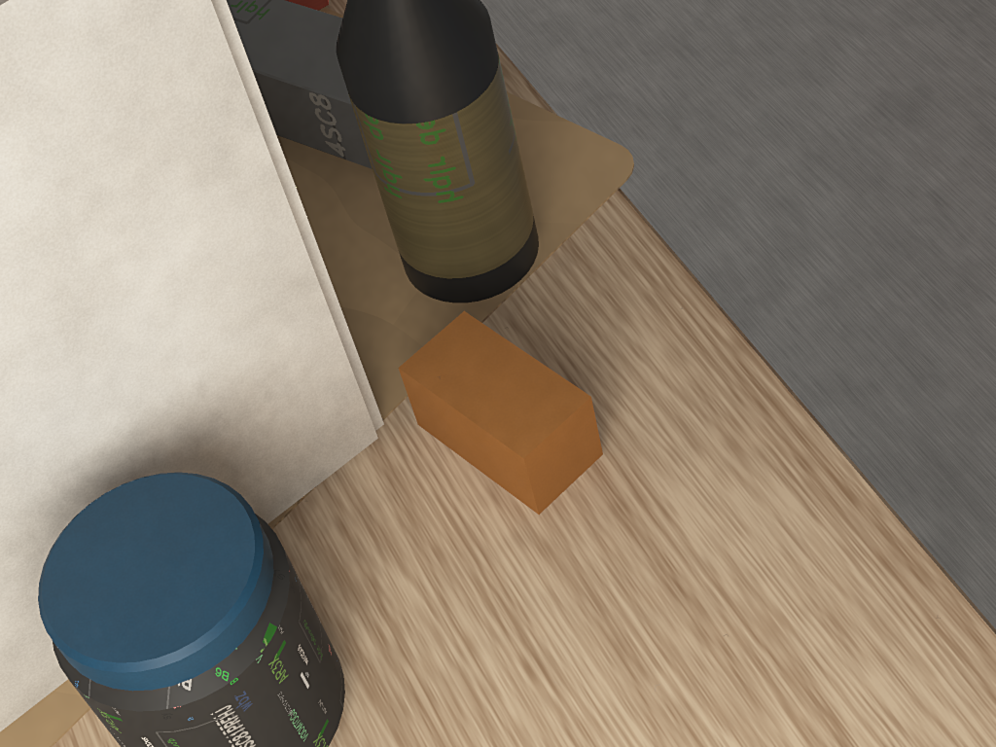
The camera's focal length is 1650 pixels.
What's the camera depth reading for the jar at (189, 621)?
47.2 centimetres

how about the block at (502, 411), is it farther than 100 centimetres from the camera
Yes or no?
no

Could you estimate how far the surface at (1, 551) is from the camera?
52.5 centimetres

